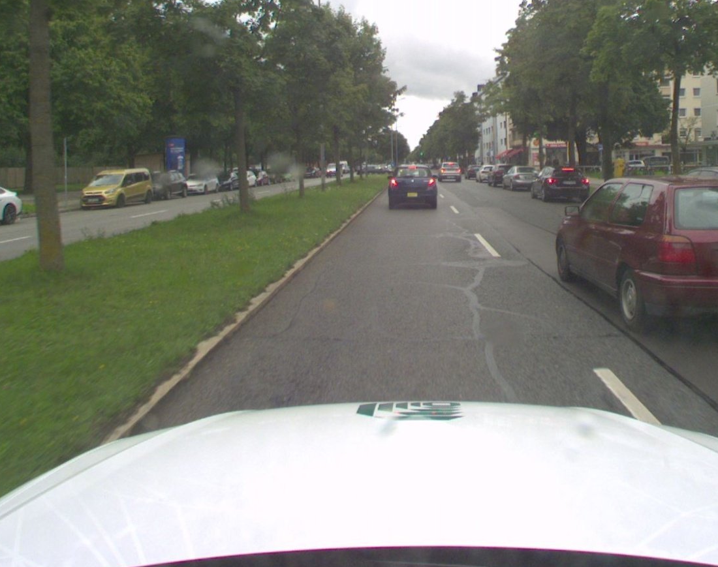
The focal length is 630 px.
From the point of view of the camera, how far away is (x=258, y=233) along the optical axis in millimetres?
12120

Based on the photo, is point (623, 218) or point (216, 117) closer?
point (623, 218)

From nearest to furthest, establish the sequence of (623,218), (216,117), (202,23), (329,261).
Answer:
1. (623,218)
2. (329,261)
3. (202,23)
4. (216,117)

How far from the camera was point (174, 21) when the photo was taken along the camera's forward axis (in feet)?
39.7

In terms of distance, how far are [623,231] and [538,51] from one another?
20.3 meters

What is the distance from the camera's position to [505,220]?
16413 millimetres

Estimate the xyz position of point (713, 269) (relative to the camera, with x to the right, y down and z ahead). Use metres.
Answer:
(2.62, -0.10, 4.57)

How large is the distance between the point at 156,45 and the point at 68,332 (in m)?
10.7

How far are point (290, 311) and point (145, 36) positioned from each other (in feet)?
30.6

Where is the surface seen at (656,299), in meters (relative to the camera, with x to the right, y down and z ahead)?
(2.39, 0.12, 5.03)

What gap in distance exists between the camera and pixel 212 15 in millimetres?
11712

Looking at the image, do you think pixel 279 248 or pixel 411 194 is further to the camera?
pixel 411 194

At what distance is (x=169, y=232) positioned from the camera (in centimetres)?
1337

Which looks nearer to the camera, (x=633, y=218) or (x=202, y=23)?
(x=633, y=218)

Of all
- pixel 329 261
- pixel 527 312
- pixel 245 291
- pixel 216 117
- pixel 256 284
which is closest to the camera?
pixel 527 312

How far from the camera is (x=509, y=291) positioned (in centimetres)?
752

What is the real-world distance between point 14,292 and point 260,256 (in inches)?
127

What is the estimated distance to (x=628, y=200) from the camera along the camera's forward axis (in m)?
5.88

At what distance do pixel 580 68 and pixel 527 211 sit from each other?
25.1 feet

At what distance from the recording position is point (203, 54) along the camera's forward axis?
13.3 meters

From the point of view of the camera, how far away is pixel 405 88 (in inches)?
1324

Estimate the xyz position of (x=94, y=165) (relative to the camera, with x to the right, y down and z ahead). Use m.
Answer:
(-30.47, -13.69, 74.31)

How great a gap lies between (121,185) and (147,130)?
934 inches
